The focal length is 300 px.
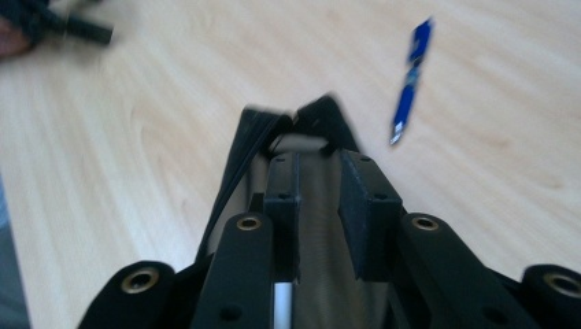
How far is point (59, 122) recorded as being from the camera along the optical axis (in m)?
0.286

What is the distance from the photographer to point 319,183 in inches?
8.93

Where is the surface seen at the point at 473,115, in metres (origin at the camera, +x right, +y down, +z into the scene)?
(0.149, -0.039, 0.240)

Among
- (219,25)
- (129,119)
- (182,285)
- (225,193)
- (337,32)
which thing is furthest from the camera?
(219,25)

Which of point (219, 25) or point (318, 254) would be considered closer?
point (318, 254)

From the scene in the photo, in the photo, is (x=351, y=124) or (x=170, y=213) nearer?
(x=170, y=213)

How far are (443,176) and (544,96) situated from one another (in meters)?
0.117

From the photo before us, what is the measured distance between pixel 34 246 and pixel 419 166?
301 millimetres

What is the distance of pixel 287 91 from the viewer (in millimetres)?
273

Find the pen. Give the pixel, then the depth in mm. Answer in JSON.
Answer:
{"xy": [410, 96], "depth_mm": 245}

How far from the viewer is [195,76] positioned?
295 millimetres

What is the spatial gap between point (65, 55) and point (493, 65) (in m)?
0.443

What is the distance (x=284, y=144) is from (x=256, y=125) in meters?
0.055

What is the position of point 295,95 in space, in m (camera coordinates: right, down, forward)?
(0.005, -0.062, 0.269)

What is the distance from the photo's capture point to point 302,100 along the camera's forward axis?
0.872ft

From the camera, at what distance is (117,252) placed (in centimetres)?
21.8

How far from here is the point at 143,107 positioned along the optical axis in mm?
283

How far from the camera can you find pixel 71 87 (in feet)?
1.010
